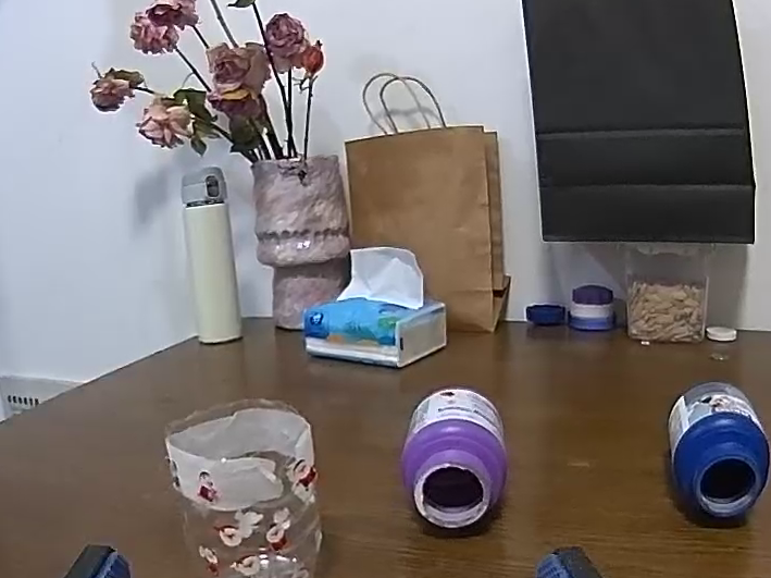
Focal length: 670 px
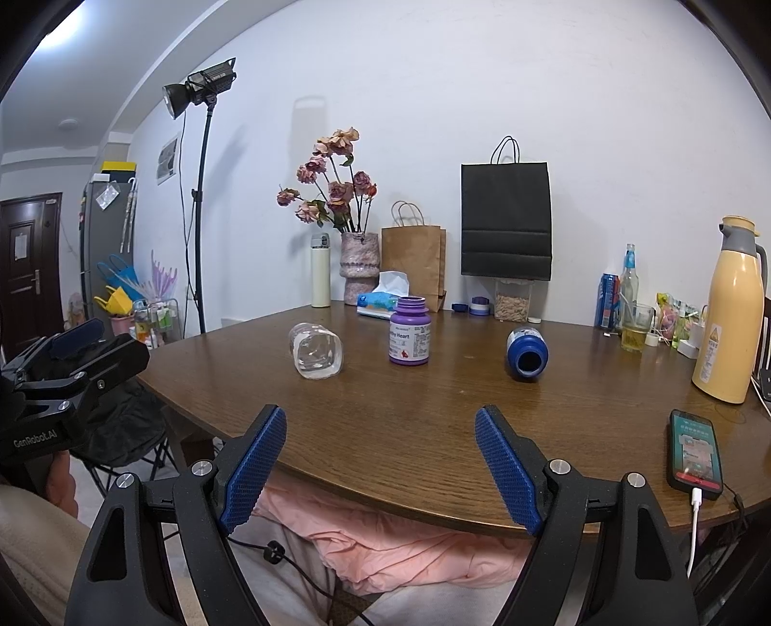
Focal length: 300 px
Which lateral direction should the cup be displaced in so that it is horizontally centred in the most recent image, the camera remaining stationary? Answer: Left.
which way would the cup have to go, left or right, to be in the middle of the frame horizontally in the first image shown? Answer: Right.
